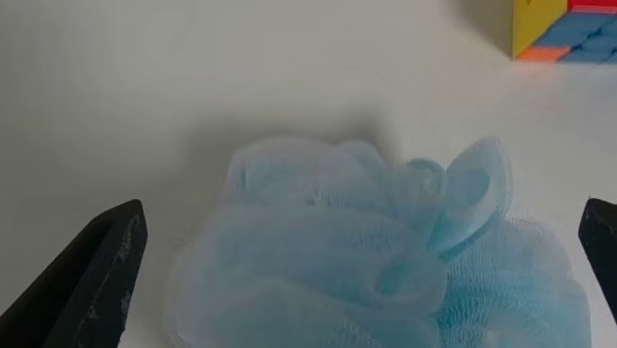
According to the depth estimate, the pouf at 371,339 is 14.0 centimeters from the camera.
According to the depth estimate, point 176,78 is 26.0 centimeters from the camera.
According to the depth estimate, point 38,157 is 25.6 centimeters from the camera.
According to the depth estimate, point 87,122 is 25.8 centimeters from the camera.
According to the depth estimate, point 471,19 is 26.5 centimeters from the camera.
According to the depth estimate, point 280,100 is 26.0 centimeters from the camera.
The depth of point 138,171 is 25.5 centimeters.
